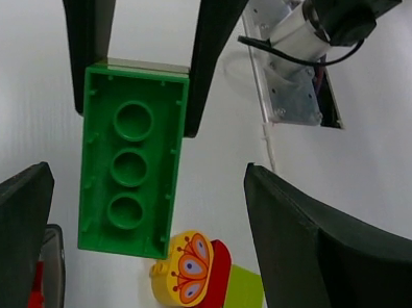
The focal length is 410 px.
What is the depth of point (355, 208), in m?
0.492
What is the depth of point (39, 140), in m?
0.362
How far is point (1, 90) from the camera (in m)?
0.365
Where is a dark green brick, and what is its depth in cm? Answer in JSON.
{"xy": [131, 167], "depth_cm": 13.7}
